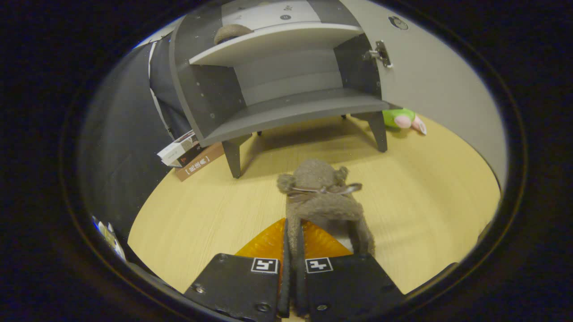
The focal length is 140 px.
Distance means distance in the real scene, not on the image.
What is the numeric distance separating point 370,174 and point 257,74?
460 millimetres

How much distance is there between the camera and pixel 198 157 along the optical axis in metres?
0.41

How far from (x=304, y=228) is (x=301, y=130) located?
38.8 cm

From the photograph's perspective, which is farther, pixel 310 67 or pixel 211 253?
pixel 310 67

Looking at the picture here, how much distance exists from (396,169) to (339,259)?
25.4 cm

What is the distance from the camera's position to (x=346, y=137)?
0.37 meters

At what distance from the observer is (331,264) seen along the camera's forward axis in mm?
60

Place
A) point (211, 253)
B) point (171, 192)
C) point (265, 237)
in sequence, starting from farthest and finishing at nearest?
point (171, 192) → point (211, 253) → point (265, 237)

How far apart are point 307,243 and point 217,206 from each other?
23.3 centimetres

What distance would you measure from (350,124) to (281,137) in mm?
233

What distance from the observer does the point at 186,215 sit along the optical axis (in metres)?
0.25

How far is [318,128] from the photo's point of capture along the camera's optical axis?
449mm

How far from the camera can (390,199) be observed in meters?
0.19

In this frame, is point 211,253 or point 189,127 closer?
point 211,253

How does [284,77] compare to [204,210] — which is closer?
[204,210]

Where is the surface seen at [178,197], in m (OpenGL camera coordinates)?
(-0.324, -0.115, -0.311)

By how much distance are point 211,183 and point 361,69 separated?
0.48 metres

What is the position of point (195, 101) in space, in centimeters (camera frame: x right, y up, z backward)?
(-17.3, 13.0, -19.6)

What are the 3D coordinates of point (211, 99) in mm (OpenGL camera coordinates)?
(-172, 158, -251)

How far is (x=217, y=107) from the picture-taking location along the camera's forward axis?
27.4cm

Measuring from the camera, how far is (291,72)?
0.37 metres

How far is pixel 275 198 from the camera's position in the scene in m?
0.25

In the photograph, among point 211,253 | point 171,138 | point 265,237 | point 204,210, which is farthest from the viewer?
point 171,138
